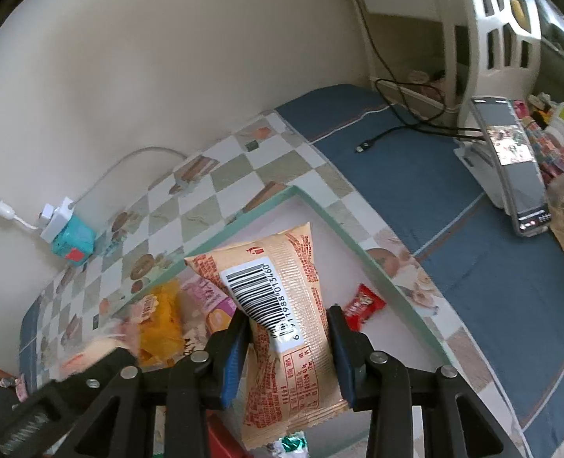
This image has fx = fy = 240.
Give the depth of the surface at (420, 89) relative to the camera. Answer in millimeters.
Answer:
383 mm.
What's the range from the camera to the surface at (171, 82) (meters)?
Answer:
0.340 m.
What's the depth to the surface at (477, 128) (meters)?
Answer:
0.228 m.
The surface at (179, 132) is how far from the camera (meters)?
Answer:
0.411 m.
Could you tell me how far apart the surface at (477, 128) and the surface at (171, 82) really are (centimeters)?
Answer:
48.8 cm.
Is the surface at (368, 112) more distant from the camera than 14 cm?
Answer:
Yes.
